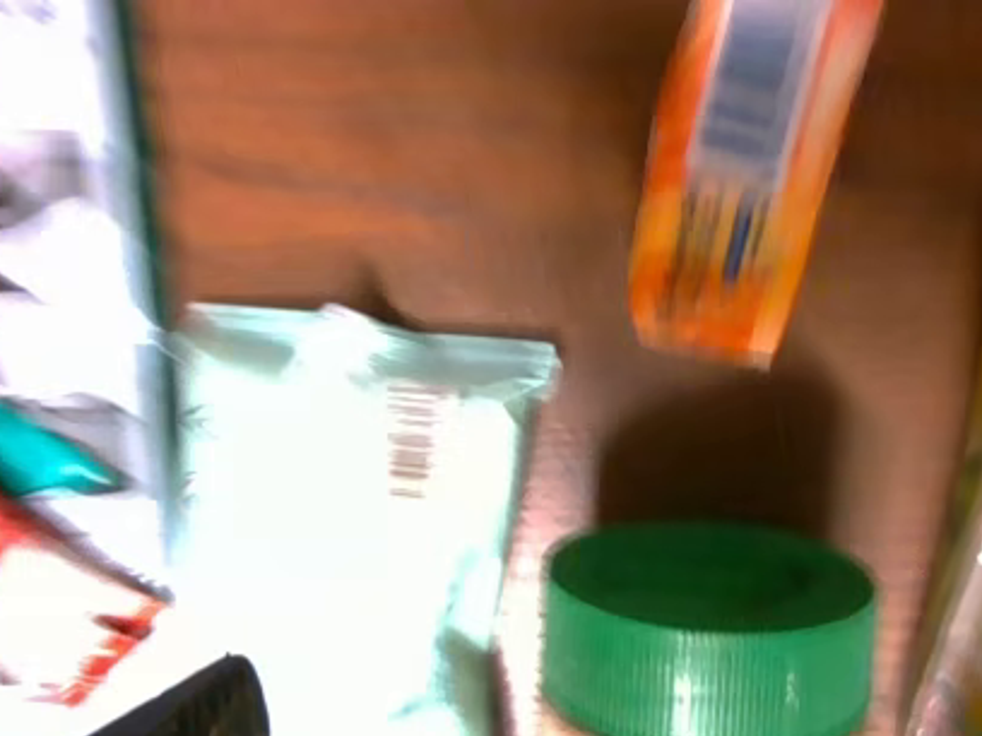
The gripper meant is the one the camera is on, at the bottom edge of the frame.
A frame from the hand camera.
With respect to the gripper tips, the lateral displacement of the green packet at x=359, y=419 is 5.3 cm left.
